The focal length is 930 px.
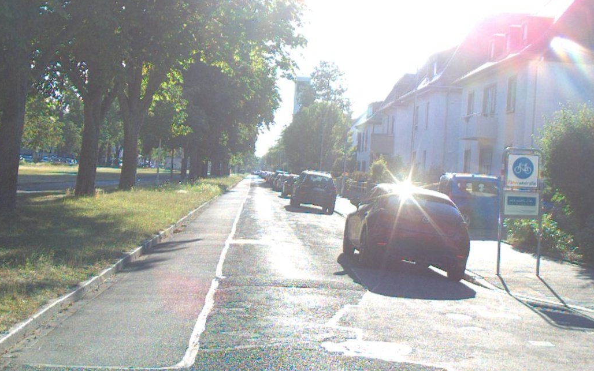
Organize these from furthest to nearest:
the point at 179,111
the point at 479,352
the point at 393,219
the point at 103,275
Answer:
1. the point at 179,111
2. the point at 393,219
3. the point at 103,275
4. the point at 479,352

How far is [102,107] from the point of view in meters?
30.0

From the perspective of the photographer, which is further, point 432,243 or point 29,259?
point 432,243

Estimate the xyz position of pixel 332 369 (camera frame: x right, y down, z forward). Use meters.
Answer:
(0.28, 1.38, 7.38)

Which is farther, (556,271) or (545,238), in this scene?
(545,238)

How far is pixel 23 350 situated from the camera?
7.99 m

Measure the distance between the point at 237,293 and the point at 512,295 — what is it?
4623 mm

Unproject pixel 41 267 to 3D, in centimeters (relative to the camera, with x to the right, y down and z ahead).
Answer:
(-331, 102, 1202)

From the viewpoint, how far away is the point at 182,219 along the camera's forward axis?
89.7 ft

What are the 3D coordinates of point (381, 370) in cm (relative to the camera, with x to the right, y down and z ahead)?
(66, 138, 735)

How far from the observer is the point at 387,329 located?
30.7ft

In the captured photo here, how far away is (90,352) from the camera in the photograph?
25.9ft

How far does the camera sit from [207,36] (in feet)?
115

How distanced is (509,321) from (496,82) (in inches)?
1465

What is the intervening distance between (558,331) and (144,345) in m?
4.44

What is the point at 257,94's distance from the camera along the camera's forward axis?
79.4m

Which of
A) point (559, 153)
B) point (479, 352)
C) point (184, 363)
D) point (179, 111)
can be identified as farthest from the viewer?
point (179, 111)

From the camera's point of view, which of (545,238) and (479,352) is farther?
(545,238)

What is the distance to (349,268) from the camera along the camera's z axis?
15.7 metres

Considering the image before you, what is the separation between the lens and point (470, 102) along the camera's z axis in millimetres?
52303

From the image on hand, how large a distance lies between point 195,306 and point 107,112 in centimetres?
2056

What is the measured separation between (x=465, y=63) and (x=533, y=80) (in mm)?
21804

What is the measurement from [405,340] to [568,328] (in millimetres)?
2411
